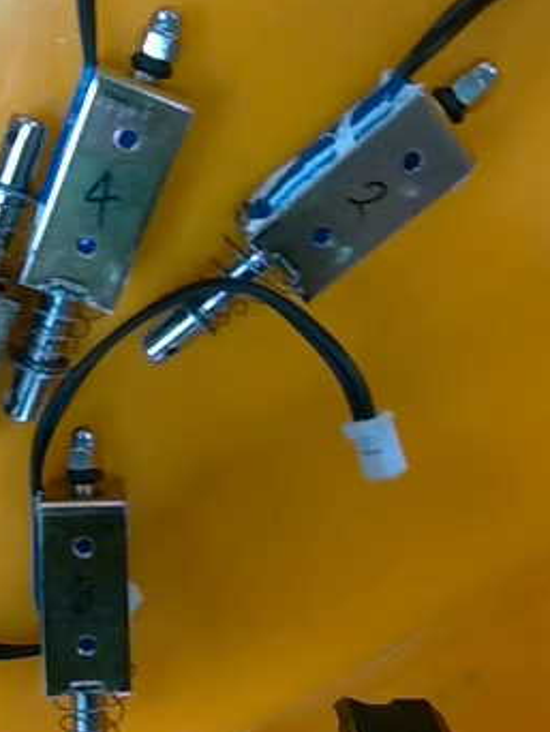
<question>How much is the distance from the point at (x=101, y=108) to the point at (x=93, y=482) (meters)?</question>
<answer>0.058 m</answer>
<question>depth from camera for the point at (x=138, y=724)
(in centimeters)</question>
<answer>15.5 cm</answer>
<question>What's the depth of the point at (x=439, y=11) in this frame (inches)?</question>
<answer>4.7 in</answer>
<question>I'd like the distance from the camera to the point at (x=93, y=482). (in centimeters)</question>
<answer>12.9 cm</answer>
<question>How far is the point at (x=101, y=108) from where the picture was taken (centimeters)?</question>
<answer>10.1 cm</answer>
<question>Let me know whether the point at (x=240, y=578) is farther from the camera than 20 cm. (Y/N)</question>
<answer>N</answer>
